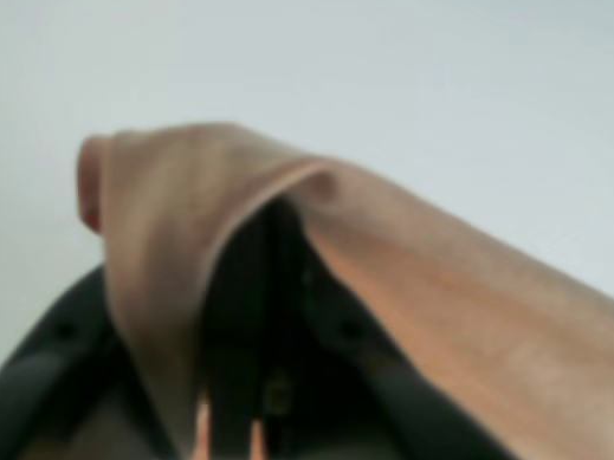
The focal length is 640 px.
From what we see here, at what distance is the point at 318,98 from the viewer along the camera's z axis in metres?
0.57

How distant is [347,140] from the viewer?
0.58 meters

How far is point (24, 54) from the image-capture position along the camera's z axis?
20.22 inches

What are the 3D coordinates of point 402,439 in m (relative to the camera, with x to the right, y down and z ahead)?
(0.010, 0.022, 0.069)

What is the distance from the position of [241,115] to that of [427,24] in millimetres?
172

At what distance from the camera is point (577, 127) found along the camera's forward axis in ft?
2.02

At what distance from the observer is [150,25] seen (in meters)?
0.53

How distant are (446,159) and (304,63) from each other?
6.10 inches

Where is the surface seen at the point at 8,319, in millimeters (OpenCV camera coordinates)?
(-283, 85, 574)

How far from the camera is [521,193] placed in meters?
0.63

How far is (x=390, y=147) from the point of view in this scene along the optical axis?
1.942 ft

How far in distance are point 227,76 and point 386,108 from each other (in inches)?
5.54

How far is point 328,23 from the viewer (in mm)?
552

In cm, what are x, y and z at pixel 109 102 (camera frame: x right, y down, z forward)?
(-16.9, -10.9, 53.7)

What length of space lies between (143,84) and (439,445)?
0.52m

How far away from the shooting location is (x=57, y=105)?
53.0cm
